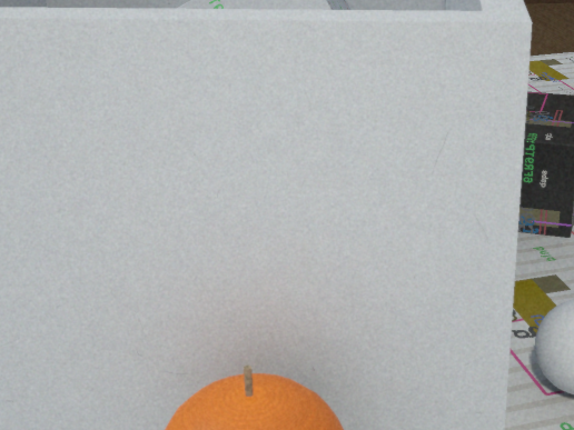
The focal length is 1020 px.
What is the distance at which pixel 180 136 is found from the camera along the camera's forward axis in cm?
32.4

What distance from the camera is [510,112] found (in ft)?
1.01

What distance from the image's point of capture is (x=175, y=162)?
32.9cm

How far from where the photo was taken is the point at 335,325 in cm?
34.7

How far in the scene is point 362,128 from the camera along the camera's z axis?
0.32 meters

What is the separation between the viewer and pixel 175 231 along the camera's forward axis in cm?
33.9

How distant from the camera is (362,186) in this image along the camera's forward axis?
324mm

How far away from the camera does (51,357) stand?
366 millimetres

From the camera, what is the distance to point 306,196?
328mm

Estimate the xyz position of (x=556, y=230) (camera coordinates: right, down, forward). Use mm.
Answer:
(146, 8, 545)
